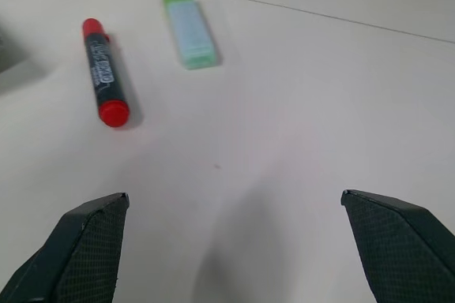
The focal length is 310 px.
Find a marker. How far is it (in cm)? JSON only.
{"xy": [112, 105], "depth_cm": 17.8}
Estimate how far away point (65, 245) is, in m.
0.064
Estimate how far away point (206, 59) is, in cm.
22.8
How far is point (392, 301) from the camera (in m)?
0.075
